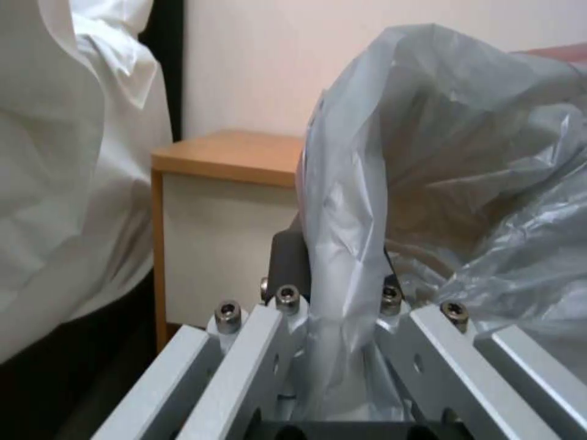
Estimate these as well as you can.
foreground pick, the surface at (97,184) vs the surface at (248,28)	The surface at (97,184).
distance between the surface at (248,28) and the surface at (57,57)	49.5 centimetres.
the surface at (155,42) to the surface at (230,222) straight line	37.4 centimetres.
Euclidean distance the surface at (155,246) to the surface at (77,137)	17.3 centimetres.
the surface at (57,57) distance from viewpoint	15.5 centimetres.
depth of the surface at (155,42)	54.9 centimetres.
